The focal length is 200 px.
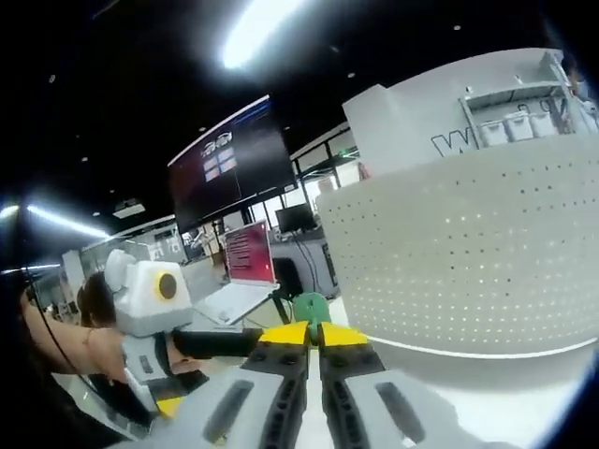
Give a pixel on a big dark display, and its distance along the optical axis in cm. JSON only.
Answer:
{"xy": [225, 163], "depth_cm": 63.0}

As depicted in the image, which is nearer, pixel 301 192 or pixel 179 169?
pixel 179 169

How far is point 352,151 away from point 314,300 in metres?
3.969

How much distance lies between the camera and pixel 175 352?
0.144 metres

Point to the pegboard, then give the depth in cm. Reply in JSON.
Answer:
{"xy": [467, 253], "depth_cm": 22.7}

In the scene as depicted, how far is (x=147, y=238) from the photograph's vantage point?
448.4 centimetres

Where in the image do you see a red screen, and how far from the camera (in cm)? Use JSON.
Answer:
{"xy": [247, 253], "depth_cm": 77.5}

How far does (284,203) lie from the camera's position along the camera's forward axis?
5.725 metres

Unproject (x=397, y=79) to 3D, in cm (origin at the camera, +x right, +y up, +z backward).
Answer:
(122.0, 214.7, -200.7)

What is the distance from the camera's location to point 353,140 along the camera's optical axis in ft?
11.699

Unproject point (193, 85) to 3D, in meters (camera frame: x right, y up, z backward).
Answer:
(-1.300, 1.593, -1.449)

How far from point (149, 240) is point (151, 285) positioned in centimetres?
648.8

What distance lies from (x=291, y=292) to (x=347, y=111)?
2823 mm

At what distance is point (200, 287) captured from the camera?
149.25 inches

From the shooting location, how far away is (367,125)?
2.546 metres

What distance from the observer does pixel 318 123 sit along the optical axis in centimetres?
336.6

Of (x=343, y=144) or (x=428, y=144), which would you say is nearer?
(x=428, y=144)

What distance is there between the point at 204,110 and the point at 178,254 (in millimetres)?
4558

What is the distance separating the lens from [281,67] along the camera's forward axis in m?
1.665
